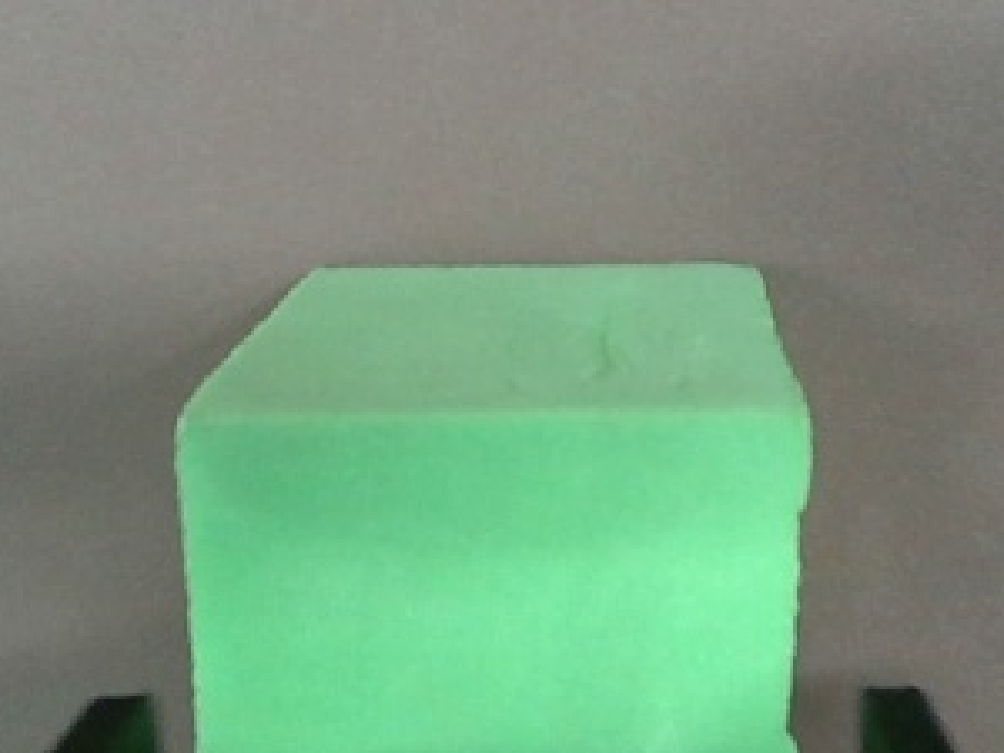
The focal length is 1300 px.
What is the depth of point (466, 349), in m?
0.137
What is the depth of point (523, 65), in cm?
16.8
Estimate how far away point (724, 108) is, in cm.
17.0
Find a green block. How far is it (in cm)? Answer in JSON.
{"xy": [493, 500], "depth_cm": 11.8}
